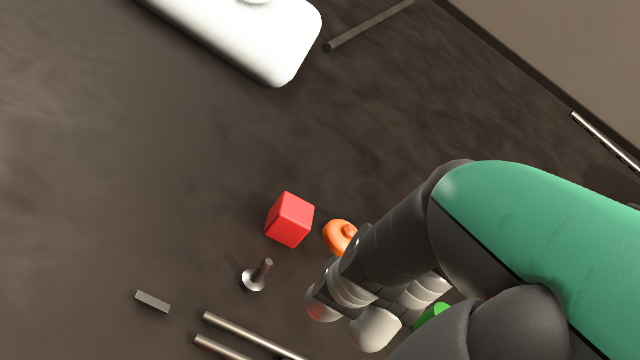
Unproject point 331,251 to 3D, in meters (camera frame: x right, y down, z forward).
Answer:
(0.012, 0.073, 0.591)

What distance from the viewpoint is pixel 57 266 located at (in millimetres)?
423

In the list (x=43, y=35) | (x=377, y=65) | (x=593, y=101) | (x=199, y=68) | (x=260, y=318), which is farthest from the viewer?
(x=593, y=101)

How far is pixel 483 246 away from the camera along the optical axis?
0.382 ft

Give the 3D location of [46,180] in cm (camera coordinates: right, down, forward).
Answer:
(-21.9, 0.0, 46.5)

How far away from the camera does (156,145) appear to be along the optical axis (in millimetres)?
555

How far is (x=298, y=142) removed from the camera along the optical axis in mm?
682

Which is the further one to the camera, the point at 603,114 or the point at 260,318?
the point at 603,114

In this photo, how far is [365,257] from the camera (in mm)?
195

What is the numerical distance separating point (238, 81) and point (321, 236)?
0.225m

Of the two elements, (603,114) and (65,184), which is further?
(603,114)

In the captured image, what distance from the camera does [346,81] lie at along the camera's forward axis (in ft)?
2.764

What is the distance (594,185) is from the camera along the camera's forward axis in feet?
3.629

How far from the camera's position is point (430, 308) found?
573mm

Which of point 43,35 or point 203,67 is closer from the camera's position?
point 43,35

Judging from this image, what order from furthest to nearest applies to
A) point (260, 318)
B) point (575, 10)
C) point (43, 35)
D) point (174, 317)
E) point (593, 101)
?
point (593, 101)
point (575, 10)
point (43, 35)
point (260, 318)
point (174, 317)

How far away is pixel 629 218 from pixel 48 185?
0.453 m

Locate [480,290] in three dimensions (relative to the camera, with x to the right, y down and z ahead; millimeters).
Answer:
(32, 22, 115)

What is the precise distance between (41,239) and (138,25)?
32.0 cm

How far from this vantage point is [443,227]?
0.136 meters

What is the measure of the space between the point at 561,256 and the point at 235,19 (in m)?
0.632

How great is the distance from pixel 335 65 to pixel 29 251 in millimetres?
542

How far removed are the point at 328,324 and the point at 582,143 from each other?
2.994 feet
